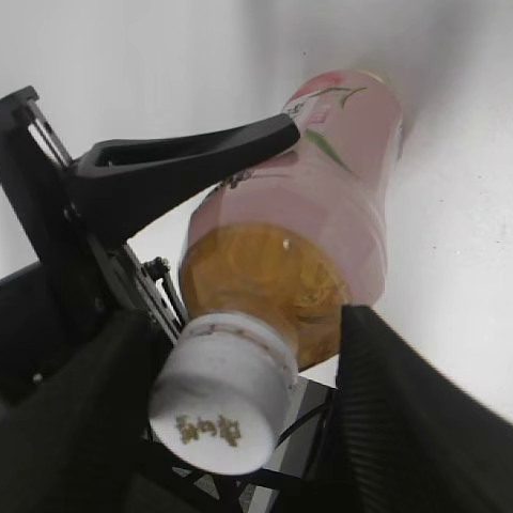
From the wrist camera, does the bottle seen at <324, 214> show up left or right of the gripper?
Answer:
Right.
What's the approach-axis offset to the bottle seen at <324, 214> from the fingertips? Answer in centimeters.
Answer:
~3.6cm.
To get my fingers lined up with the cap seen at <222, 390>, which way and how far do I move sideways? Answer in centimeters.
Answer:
0.5cm left.
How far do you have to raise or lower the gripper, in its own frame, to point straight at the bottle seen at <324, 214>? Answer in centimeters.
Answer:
1.8cm up.
